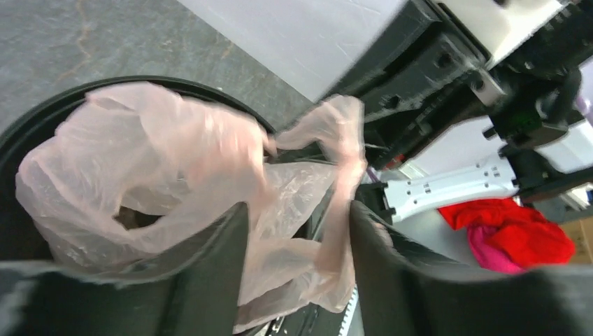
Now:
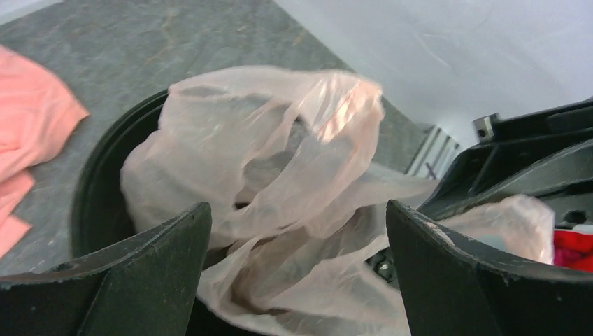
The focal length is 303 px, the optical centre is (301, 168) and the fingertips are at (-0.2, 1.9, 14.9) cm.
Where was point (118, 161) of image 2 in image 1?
[16, 163]
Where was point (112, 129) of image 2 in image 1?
[12, 128]
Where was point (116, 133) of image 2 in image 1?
[17, 132]
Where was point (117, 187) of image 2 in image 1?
[13, 195]
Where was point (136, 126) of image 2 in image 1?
[43, 125]
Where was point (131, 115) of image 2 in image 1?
[32, 115]
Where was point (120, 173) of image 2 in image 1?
[15, 179]
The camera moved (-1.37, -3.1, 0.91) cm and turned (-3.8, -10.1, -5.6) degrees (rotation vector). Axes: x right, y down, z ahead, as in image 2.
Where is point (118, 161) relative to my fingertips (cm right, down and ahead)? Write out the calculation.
Same point in image 1: (16, 163)
Lens distortion: small
Corrected for the turn = (16, 163) rotated by (3.8, 10.1, 5.6) degrees = (104, 123)
Parallax in y = 123 - 161 = -38 px
Pixels from centre = 123 - 168 = -45 px
Depth = (focal length * move down - pixels from centre * move ahead) / parallax = (303 * (-3.1) - (-45) * 0.91) / (-38) = (-939.3 - (-40.95)) / (-38) = -898.35 / (-38) = 23.6 cm
Right of the camera: about -14.4 cm
Down from the camera: about -0.6 cm
Offset = (right, down, depth) - fingertips = (-14.4, -0.6, 23.6) - (-0.2, 1.9, 14.9) = (-14.2, -2.5, 8.7) cm
Would closing now pinch that exact spot? no
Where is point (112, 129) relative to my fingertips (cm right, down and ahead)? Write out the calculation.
Same point in image 1: (12, 128)
Lens distortion: small
Corrected for the turn = (12, 128) rotated by (3.8, 10.1, 5.6) degrees = (103, 92)
Parallax in y = 92 - 129 = -37 px
Pixels from centre = 92 - 168 = -76 px
Depth = (focal length * move down - pixels from centre * move ahead) / parallax = (303 * (-3.1) - (-76) * 0.91) / (-37) = (-939.3 - (-69.16)) / (-37) = -870.14 / (-37) = 23.5 cm
Right of the camera: about -14.8 cm
Down from the camera: about -3.1 cm
Offset = (right, down, depth) - fingertips = (-14.8, -3.1, 23.5) - (-0.2, 1.9, 14.9) = (-14.6, -5.0, 8.6) cm
Would closing now pinch that exact spot? no
